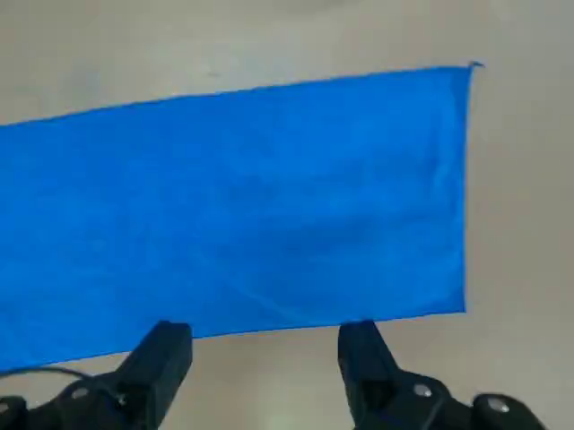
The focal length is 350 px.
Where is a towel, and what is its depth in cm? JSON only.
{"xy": [241, 197], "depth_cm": 46.2}
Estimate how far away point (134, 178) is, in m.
0.448
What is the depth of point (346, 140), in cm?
44.6
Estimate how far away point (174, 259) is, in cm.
48.3
